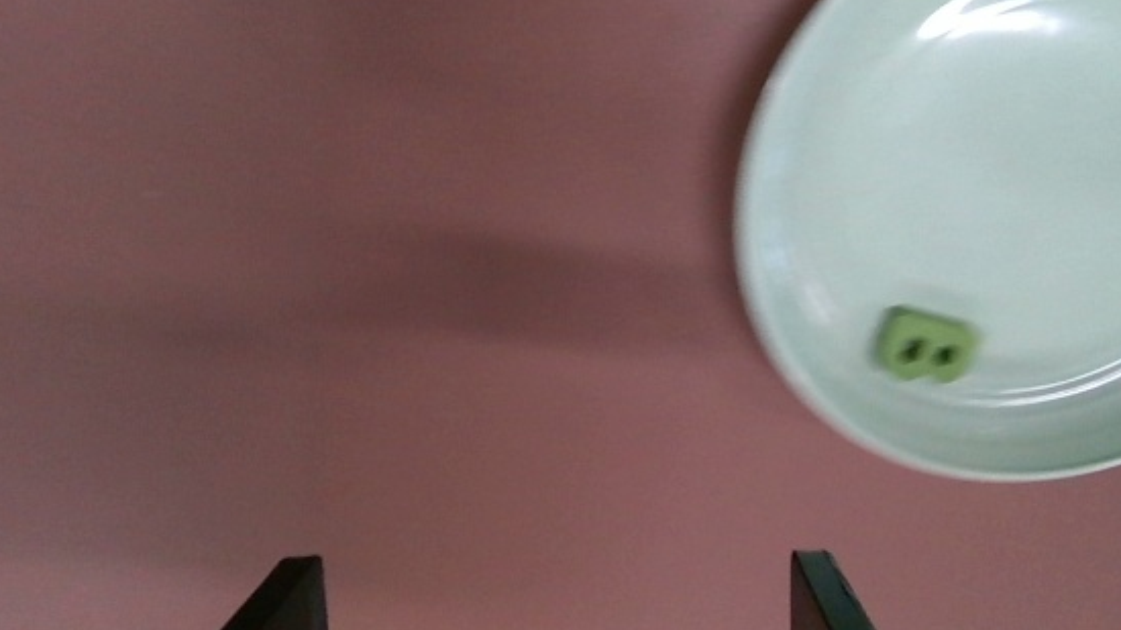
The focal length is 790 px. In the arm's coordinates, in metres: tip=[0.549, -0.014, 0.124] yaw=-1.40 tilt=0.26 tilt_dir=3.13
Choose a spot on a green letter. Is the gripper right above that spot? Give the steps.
Green letter: pixel (926, 347)
Going straight down, the gripper lands at: (592, 319)
Offset right in the picture ≈ 0.115 m
Offset up in the picture ≈ -0.005 m
Picture right, in the arm's axes = (cos(yaw), sin(yaw)) = (cos(-1.40), sin(-1.40)) = (0.170, -0.985)
Picture up, in the arm's axes = (-sin(yaw), cos(yaw)) = (0.985, 0.170)
Move = offset right * picture right + offset up * picture up = 0.115 * (0.170, -0.985) + (-0.005) * (0.985, 0.170) = (0.015, -0.114) m
Goal = tip + move = (0.549, -0.014) + (0.015, -0.114) = (0.564, -0.128) m
Length of the move = sqrt(0.015^2 + (-0.114)^2) = 0.115 m
Lined up (within 0.02 m)? 0.115 >= 0.02, so no
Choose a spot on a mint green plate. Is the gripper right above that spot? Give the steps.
Mint green plate: pixel (1093, 31)
Going straight down, the gripper lands at: (592, 319)
Offset right in the picture ≈ 0.153 m
Offset up in the picture ≈ 0.098 m
Picture right, in the arm's axes = (cos(yaw), sin(yaw)) = (cos(-1.40), sin(-1.40)) = (0.170, -0.985)
Picture up, in the arm's axes = (-sin(yaw), cos(yaw)) = (0.985, 0.170)
Move = offset right * picture right + offset up * picture up = 0.153 * (0.170, -0.985) + 0.098 * (0.985, 0.170) = (0.123, -0.134) m
Goal = tip + move = (0.549, -0.014) + (0.123, -0.134) = (0.672, -0.148) m
Length of the move = sqrt(0.123^2 + (-0.134)^2) = 0.182 m
Lined up (within 0.02 m)? 0.182 >= 0.02, so no
